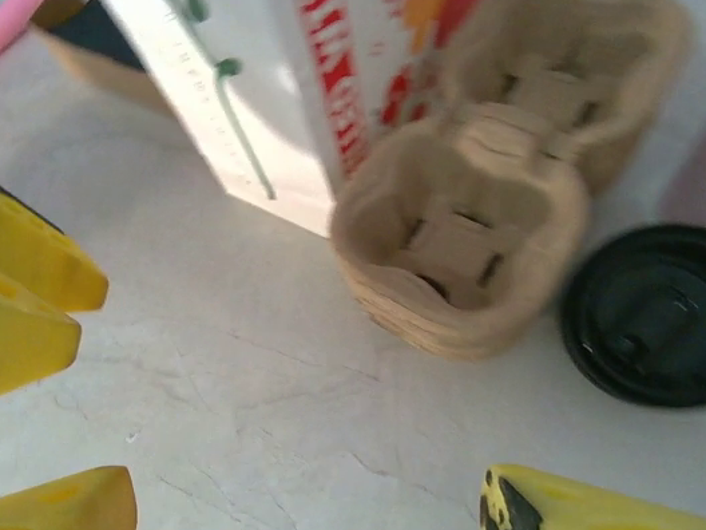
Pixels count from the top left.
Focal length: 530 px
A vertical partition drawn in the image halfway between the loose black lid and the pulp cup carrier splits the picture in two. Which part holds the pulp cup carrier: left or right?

left

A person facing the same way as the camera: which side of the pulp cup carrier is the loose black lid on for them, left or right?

right

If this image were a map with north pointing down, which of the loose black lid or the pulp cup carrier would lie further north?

the loose black lid

